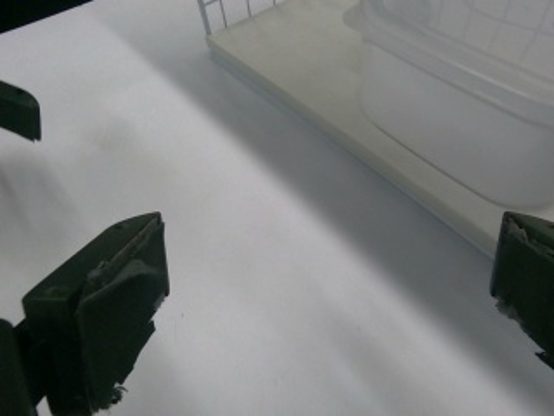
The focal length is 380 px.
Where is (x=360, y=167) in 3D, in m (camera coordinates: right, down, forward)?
(0.050, -0.024, 0.219)

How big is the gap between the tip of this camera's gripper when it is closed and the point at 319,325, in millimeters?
72

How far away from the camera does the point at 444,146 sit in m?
0.174

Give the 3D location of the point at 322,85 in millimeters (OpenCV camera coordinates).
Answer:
(30, -79, 242)

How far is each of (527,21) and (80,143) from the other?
0.969 feet

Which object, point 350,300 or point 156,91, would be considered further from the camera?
point 156,91

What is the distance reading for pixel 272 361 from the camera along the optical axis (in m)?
0.161

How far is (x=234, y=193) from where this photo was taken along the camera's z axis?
0.716 ft

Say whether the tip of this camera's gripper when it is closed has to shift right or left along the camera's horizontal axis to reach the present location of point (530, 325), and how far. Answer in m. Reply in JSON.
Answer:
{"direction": "right", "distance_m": 0.041}

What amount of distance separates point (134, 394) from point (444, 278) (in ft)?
0.478

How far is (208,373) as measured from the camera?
0.161 metres

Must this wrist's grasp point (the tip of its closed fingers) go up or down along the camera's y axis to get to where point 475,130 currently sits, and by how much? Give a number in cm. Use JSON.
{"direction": "up", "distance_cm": 3.9}

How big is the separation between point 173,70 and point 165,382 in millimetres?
231

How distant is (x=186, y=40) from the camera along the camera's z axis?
0.324 m

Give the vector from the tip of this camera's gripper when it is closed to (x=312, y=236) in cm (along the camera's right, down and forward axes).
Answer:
(0.4, 0.8, 8.4)

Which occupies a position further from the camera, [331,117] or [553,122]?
[331,117]

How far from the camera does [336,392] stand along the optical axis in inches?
5.91

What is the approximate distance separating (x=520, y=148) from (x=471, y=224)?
4.2 cm

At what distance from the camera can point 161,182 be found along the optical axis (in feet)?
0.752

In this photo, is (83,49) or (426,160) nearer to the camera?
(426,160)

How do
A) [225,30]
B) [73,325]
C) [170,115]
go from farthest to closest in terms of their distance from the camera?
1. [225,30]
2. [170,115]
3. [73,325]

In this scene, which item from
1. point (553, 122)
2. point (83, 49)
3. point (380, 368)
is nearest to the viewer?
point (553, 122)

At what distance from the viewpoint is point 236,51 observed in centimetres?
27.8

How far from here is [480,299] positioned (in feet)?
0.541

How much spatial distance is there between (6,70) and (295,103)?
0.831ft

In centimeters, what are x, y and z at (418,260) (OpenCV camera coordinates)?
(6.9, 2.6, 17.9)

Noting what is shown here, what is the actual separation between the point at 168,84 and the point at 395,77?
7.16 inches
